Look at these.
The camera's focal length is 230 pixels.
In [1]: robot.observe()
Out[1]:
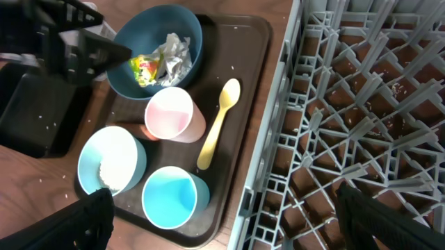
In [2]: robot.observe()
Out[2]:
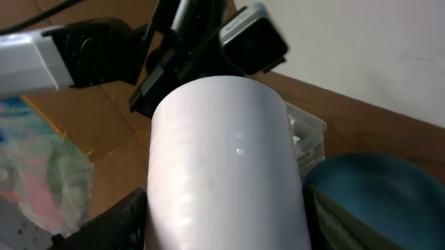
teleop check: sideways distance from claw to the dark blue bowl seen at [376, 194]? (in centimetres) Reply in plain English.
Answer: For the dark blue bowl seen at [376, 194]: 26.7 cm to the right.
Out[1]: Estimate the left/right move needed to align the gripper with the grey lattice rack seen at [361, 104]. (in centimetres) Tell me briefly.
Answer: Looks like 19.6 cm to the right.
